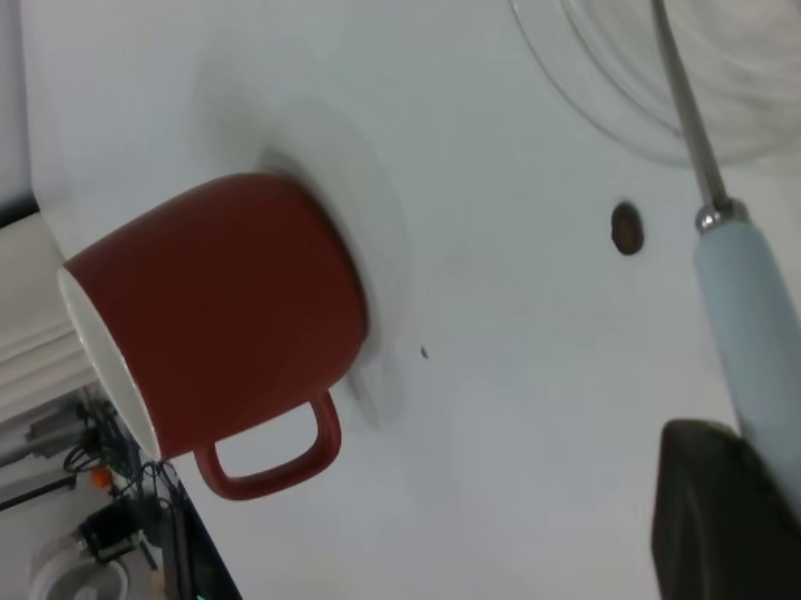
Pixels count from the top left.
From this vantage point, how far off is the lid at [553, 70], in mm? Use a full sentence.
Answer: Seen from the camera, the lid at [553, 70] lies at a depth of 210 mm.
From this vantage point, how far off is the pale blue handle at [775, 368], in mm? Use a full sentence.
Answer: Seen from the camera, the pale blue handle at [775, 368] lies at a depth of 110 mm.
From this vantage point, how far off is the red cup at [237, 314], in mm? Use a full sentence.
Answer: Seen from the camera, the red cup at [237, 314] lies at a depth of 322 mm.
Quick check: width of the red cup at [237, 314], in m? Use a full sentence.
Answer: From the image, the width of the red cup at [237, 314] is estimated at 0.107 m.
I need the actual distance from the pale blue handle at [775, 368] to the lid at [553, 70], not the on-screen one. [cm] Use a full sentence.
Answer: A string stretched from the pale blue handle at [775, 368] to the lid at [553, 70] would measure 11.3 cm.
